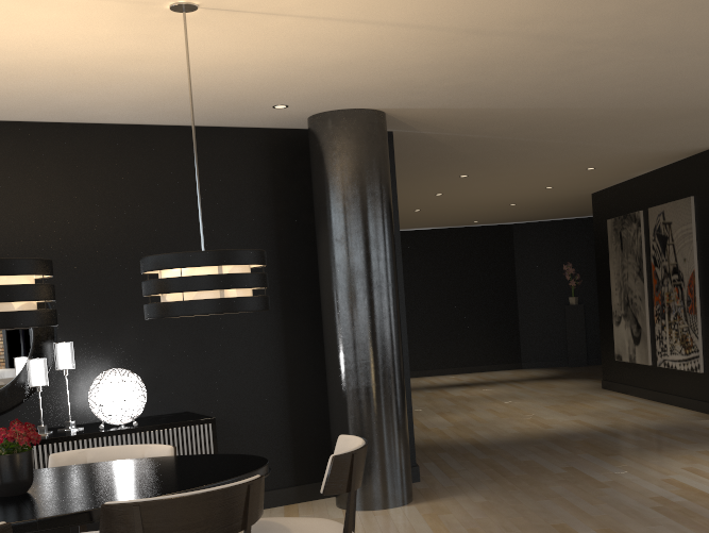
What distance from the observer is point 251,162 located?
6.82m

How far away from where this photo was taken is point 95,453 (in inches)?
181

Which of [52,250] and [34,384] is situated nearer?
[34,384]

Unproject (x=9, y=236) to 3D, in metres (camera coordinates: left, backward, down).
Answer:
(2.19, -6.04, -0.18)

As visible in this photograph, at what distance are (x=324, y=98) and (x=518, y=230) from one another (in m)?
12.0

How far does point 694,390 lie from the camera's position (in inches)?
397

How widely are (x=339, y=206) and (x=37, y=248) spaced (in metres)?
1.98

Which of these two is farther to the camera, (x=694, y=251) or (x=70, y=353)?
(x=694, y=251)

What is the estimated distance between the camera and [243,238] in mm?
6745

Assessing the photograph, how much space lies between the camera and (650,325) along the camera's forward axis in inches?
443

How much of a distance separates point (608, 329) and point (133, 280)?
8076mm

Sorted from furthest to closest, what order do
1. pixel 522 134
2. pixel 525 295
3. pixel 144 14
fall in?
pixel 525 295 > pixel 522 134 > pixel 144 14

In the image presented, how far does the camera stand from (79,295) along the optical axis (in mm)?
6205

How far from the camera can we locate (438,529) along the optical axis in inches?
223

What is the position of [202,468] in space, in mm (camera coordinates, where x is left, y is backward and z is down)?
(645, -3939, 856)

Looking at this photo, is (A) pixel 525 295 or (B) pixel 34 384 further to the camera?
(A) pixel 525 295

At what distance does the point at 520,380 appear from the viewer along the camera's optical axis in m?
15.2

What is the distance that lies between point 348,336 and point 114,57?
2458 millimetres

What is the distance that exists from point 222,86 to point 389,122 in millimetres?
1767

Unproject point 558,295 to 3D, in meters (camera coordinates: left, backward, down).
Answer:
(-3.80, -17.38, 0.54)

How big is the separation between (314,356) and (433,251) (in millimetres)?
10733

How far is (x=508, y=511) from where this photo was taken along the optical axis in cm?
601

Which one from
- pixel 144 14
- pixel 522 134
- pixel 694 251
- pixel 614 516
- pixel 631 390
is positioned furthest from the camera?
pixel 631 390
